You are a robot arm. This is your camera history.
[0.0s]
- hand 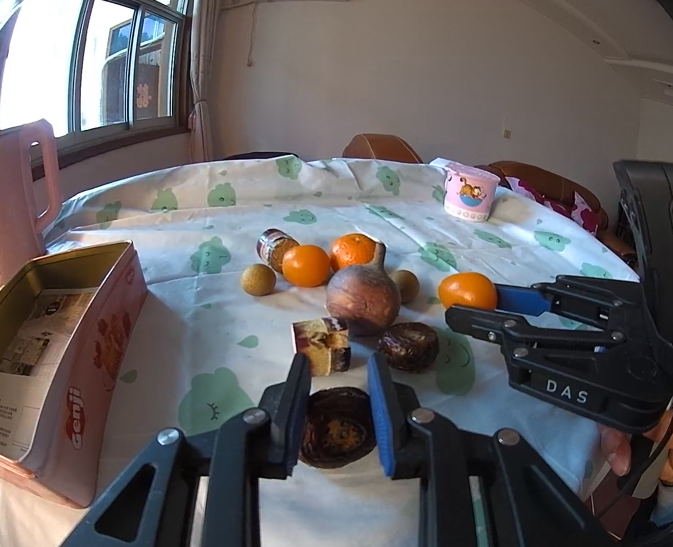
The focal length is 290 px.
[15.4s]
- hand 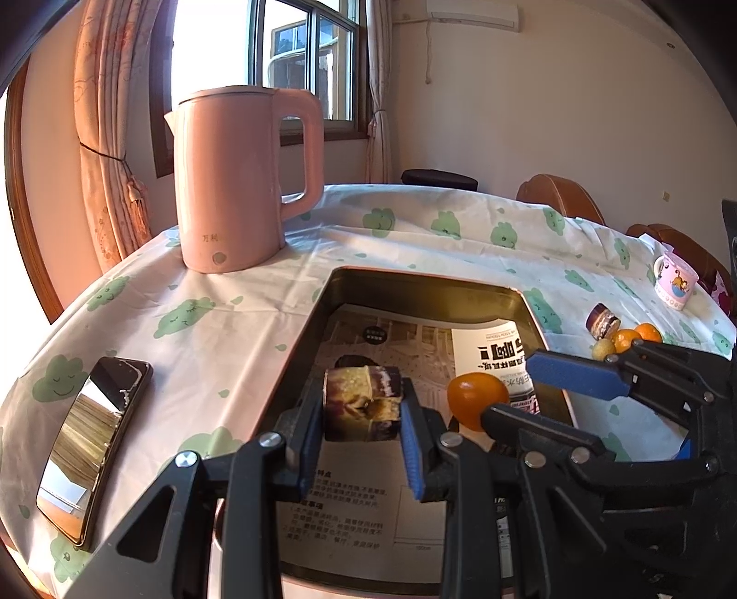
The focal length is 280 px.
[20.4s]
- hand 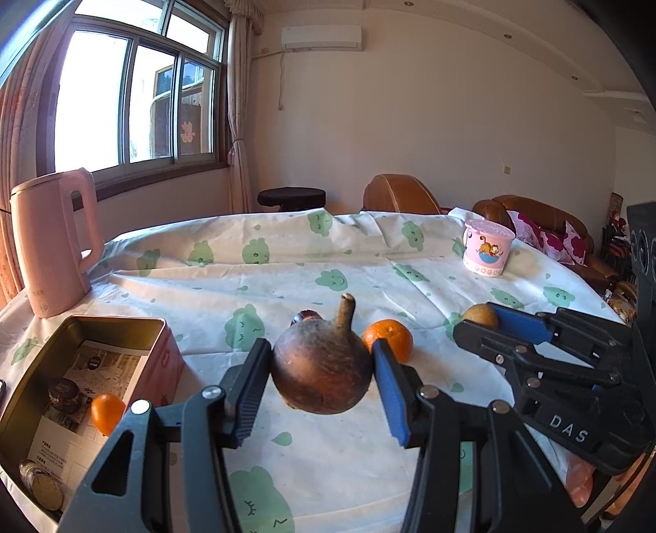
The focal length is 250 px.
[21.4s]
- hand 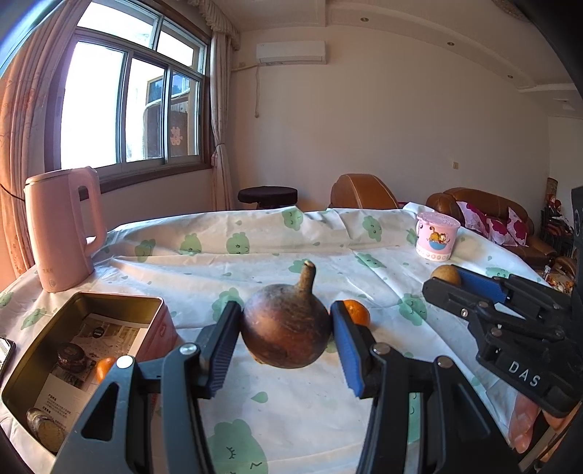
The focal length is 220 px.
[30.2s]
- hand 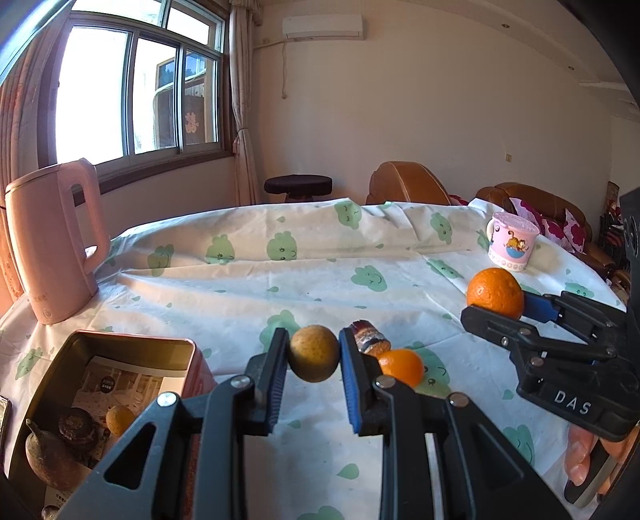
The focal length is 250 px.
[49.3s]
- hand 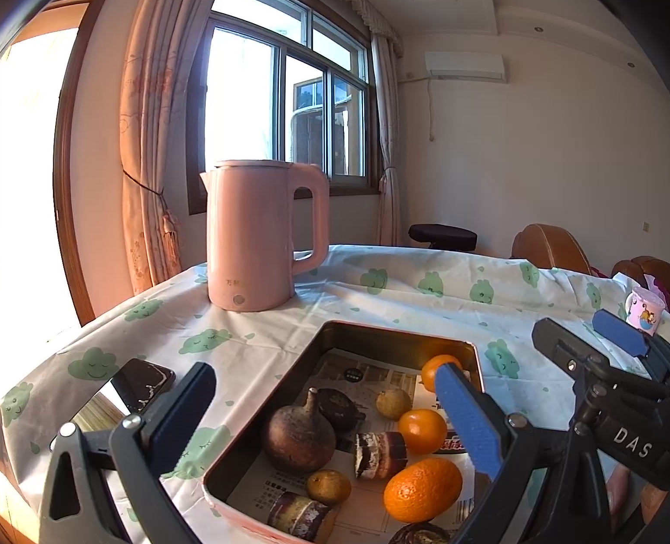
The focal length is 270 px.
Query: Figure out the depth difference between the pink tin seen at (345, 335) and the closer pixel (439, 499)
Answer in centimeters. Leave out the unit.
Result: 17.2
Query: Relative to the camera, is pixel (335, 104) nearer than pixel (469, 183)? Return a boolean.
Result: true
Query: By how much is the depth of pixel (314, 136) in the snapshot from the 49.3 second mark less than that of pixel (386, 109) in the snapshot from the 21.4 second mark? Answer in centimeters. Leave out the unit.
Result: 28.5
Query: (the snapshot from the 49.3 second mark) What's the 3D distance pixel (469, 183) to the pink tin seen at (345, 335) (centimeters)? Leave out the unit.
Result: 248.0
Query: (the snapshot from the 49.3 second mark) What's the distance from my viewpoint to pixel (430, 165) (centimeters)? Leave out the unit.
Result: 233.6
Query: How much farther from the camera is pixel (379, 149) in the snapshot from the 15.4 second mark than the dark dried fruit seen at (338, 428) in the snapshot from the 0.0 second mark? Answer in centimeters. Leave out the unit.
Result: 191.0
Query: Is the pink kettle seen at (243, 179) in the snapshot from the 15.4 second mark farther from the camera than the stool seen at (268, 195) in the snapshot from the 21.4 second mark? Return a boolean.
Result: false
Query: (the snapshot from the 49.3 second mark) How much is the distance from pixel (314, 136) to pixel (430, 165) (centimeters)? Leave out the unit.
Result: 125.4
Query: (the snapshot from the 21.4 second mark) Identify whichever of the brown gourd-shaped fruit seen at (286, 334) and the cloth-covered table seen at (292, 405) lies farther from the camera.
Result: cloth-covered table
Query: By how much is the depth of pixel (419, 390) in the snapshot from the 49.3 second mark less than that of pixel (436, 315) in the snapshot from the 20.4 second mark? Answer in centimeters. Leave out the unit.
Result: 5.6
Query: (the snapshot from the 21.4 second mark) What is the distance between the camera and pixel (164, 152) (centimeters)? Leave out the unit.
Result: 153.2
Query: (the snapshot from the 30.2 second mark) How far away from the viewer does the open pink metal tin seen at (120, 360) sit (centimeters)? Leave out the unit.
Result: 16.7
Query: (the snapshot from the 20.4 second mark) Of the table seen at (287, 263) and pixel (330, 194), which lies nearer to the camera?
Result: table seen at (287, 263)
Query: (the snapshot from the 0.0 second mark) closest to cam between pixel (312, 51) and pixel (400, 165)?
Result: pixel (400, 165)
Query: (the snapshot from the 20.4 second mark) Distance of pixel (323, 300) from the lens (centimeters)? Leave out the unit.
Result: 30.5
